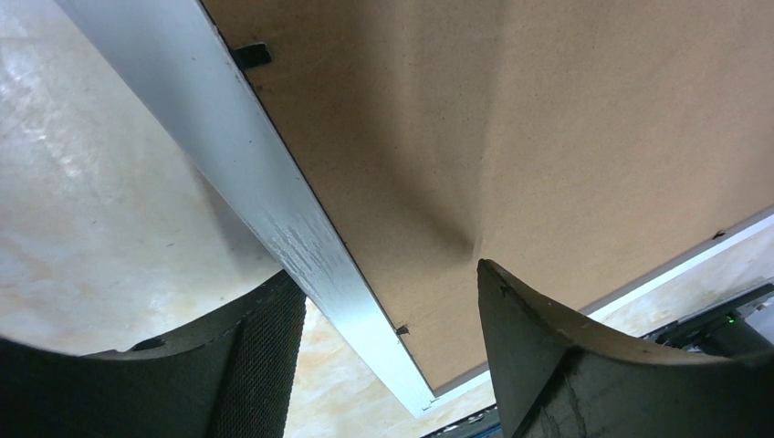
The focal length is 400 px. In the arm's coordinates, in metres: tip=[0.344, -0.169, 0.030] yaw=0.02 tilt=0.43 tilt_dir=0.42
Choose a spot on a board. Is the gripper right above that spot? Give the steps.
Board: pixel (511, 119)
Spot straight below the gripper: (393, 270)
Gap right in the image ~ 0.039 m
Gap up in the image ~ 0.056 m
Image right, in the arm's axes = (cos(yaw), sin(yaw)) = (cos(0.02), sin(0.02)) = (1.000, 0.020)
Image up, in the arm's axes = (-sin(yaw), cos(yaw)) = (-0.020, 1.000)
Move = gap right * image right + gap up * image up = 0.039 * (1.000, 0.020) + 0.056 * (-0.020, 1.000) = (0.038, 0.057) m
New position = tip + move = (0.344, -0.169) + (0.038, 0.057) = (0.382, -0.112) m
Distance to move = sqrt(0.038**2 + 0.057**2) = 0.069 m
Lined up (within 0.02 m)? 0.069 >= 0.02, so no
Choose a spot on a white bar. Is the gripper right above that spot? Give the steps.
White bar: pixel (265, 196)
Spot straight below the gripper: (393, 270)
Gap right in the image ~ -0.038 m
Gap up in the image ~ 0.049 m
Image right, in the arm's axes = (cos(yaw), sin(yaw)) = (cos(0.02), sin(0.02)) = (1.000, 0.020)
Image up, in the arm's axes = (-sin(yaw), cos(yaw)) = (-0.020, 1.000)
Move = gap right * image right + gap up * image up = -0.038 * (1.000, 0.020) + 0.049 * (-0.020, 1.000) = (-0.039, 0.048) m
New position = tip + move = (0.344, -0.169) + (-0.039, 0.048) = (0.305, -0.121) m
Distance to move = sqrt((-0.039)**2 + 0.048**2) = 0.062 m
Lined up (within 0.02 m)? 0.062 >= 0.02, so no
